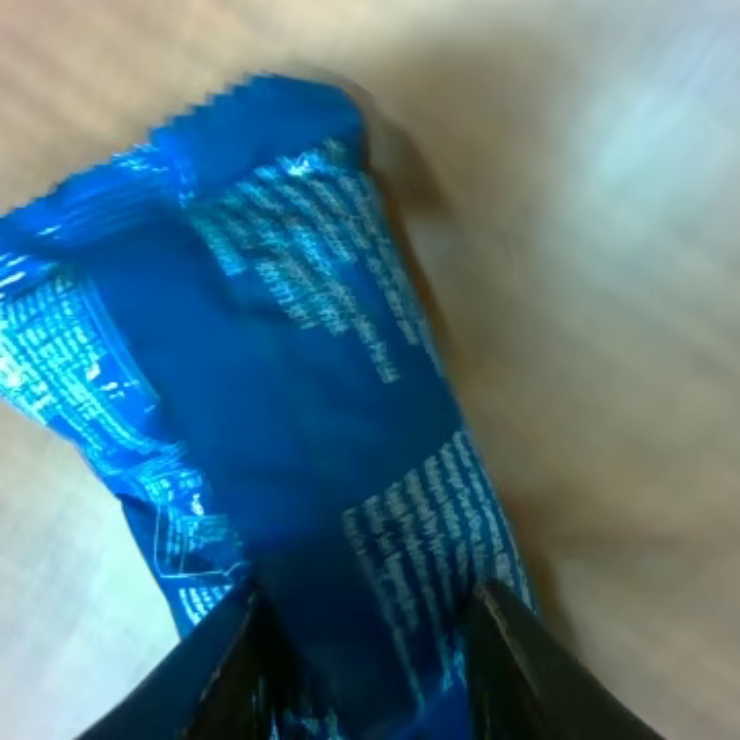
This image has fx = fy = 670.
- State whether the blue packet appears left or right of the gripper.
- Left.
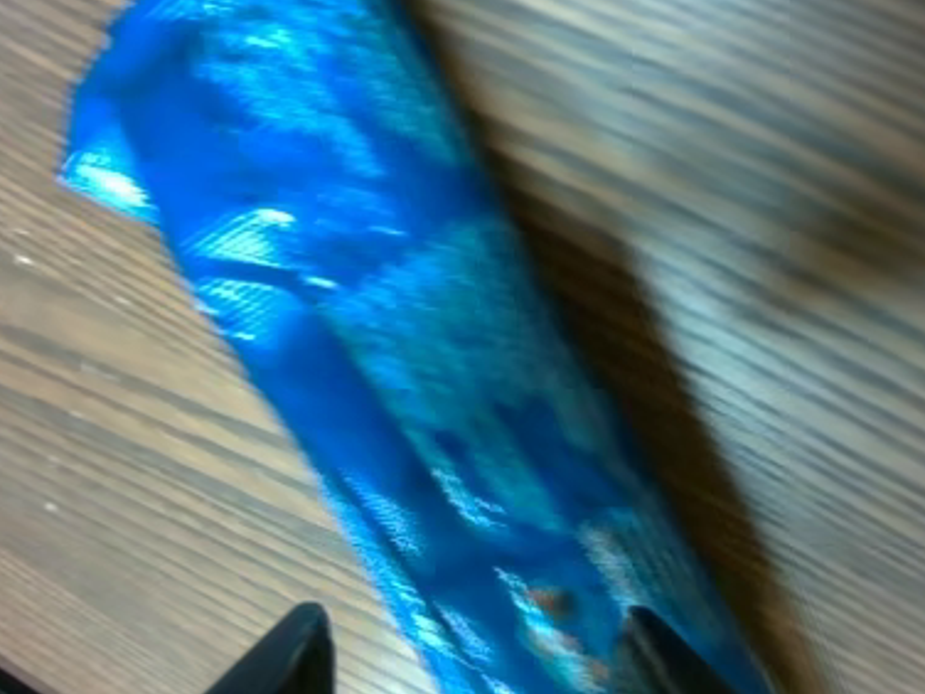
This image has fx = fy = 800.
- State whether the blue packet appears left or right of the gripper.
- Left.
